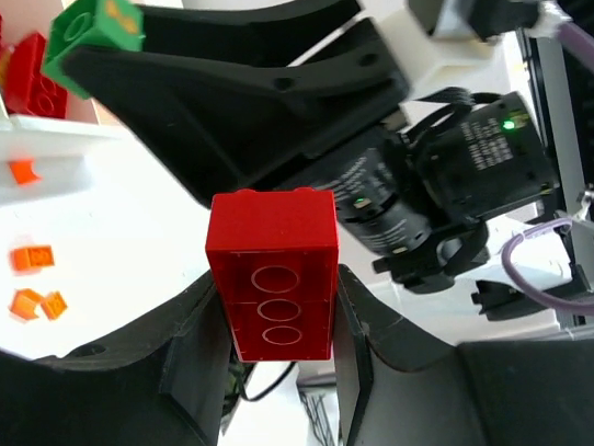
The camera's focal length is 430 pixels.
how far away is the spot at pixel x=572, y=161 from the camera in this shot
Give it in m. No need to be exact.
4.10
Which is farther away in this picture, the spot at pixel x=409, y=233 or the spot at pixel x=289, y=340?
spot at pixel x=409, y=233
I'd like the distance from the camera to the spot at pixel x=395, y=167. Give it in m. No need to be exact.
0.23
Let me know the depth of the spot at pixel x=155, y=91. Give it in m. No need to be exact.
0.16
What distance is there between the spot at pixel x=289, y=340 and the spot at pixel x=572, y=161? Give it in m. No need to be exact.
4.84
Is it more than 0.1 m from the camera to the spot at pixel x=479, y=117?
yes
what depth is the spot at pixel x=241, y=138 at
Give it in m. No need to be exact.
0.18
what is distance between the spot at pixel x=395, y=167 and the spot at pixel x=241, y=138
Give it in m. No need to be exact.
0.09
